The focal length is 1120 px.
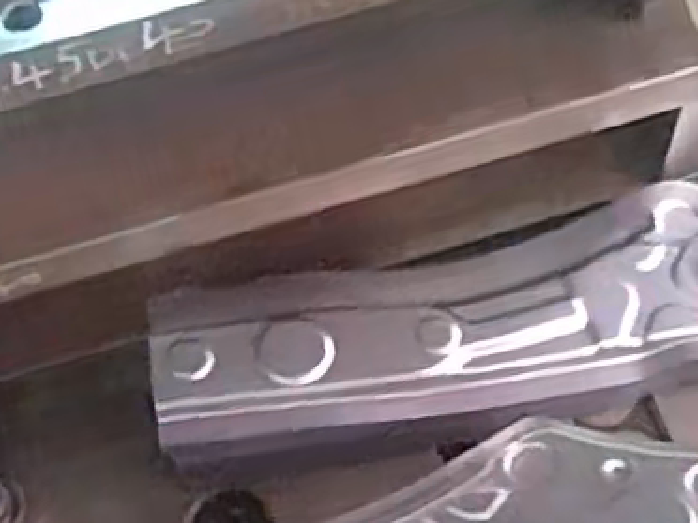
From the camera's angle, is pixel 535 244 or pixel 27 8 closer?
pixel 27 8

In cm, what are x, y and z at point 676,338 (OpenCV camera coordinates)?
(19.0, 4.5, 64.2)

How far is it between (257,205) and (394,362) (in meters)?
0.120

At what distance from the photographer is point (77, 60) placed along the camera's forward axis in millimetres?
588

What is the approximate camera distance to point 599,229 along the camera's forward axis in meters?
0.695

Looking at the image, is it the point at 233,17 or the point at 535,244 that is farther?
the point at 535,244

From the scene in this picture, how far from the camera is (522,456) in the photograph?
2.024 ft

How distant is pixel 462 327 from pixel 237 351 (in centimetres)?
13.1

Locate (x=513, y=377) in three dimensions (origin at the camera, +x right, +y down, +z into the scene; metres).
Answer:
(0.096, 0.068, 0.648)

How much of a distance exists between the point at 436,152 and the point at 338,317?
111 mm

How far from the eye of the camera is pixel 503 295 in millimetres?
664

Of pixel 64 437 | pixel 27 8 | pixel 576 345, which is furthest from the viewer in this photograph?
pixel 64 437

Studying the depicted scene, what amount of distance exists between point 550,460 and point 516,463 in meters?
0.019

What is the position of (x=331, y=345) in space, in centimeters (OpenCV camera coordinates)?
(-1.0, 4.9, 63.9)

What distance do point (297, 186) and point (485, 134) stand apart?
11.2cm

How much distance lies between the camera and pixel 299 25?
23.52 inches

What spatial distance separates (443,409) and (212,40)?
24.6cm

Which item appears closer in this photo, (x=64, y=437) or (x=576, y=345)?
(x=576, y=345)

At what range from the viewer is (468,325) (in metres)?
0.648

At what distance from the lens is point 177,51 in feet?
1.976

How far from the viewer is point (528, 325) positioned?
0.650 m

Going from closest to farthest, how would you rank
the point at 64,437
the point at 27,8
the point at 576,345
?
the point at 27,8 < the point at 576,345 < the point at 64,437

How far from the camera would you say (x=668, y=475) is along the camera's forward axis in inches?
23.36
